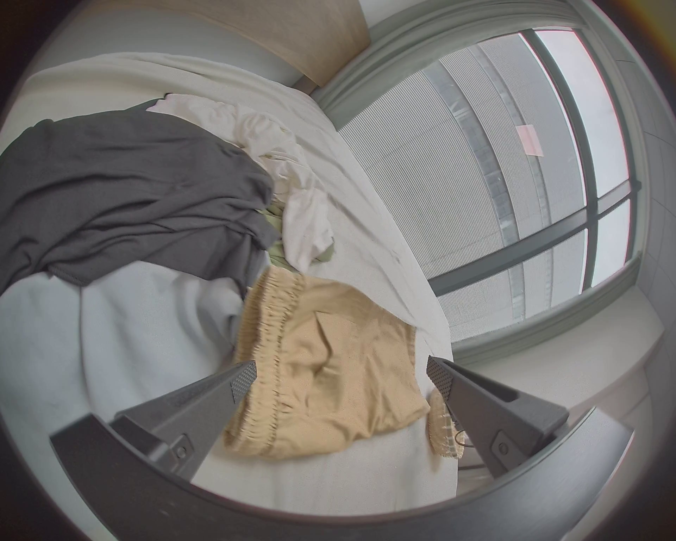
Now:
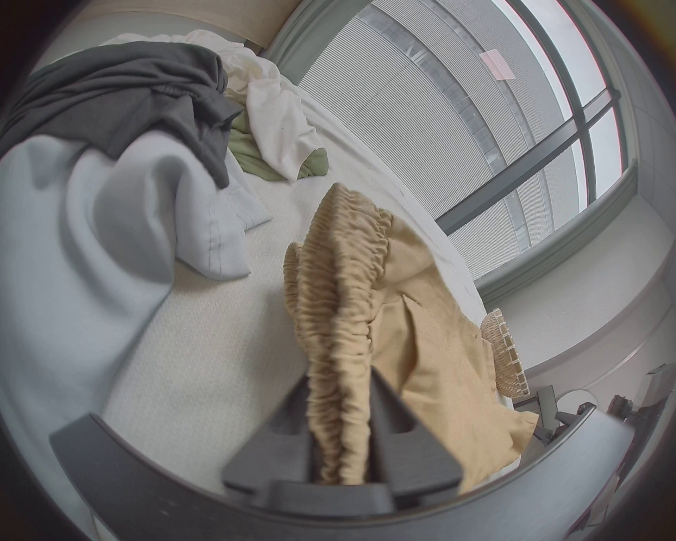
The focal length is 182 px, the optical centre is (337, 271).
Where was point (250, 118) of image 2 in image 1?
[283, 231]
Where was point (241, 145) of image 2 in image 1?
[274, 250]
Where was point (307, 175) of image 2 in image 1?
[315, 263]
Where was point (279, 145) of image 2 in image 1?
[299, 249]
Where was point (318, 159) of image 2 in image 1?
[325, 253]
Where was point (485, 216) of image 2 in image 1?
[483, 282]
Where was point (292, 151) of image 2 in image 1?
[308, 252]
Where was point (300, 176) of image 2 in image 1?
[310, 266]
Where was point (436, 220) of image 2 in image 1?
[437, 275]
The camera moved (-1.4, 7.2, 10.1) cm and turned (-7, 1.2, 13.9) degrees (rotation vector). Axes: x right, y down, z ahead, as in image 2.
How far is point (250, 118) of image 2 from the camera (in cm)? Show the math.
In image 1: (283, 231)
Lens distortion: too large to triangulate
Depth by eye ≈ 12.0 cm
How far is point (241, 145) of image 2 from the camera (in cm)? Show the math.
In image 1: (274, 250)
Lens distortion: too large to triangulate
Depth by eye ≈ 12.3 cm
